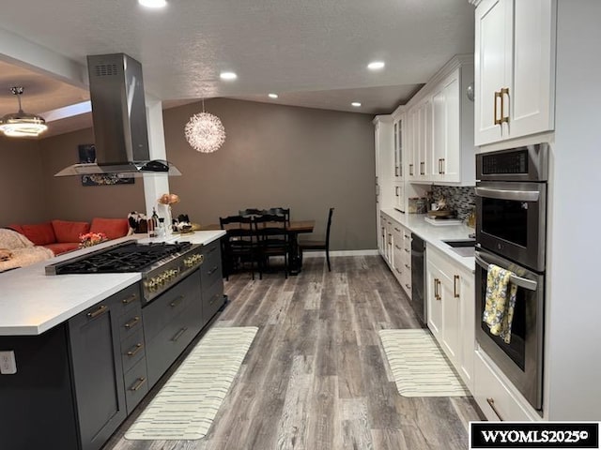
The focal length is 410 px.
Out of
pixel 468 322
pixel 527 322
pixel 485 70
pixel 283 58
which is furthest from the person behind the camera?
pixel 283 58

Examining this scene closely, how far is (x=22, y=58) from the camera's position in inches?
105

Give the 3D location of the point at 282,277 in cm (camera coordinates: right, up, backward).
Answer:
(-27, -77, -610)

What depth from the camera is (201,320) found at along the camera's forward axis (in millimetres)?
3791

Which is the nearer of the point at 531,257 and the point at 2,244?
the point at 531,257

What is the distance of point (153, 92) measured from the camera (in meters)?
4.31

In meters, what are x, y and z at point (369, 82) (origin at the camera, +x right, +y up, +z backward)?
(0.69, 1.44, -4.11)

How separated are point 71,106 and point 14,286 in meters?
4.61

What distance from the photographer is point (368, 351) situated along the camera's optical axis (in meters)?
3.36

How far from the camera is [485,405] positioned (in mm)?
2240

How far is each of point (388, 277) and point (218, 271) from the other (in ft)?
8.29

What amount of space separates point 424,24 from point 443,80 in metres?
1.21

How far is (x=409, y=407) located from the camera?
8.24 ft

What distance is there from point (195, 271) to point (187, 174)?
13.7ft

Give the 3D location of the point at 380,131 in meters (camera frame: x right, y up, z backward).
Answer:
(1.29, 1.50, -6.59)

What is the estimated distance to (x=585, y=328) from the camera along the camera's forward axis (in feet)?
5.12

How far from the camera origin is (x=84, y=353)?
199cm

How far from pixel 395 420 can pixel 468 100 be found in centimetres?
250

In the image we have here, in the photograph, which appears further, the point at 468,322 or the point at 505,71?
the point at 468,322

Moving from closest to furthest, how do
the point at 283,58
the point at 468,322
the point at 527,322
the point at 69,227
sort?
the point at 527,322 < the point at 468,322 < the point at 283,58 < the point at 69,227

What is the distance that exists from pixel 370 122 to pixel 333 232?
2.05 metres

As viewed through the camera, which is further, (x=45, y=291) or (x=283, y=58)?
(x=283, y=58)

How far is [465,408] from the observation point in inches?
97.6
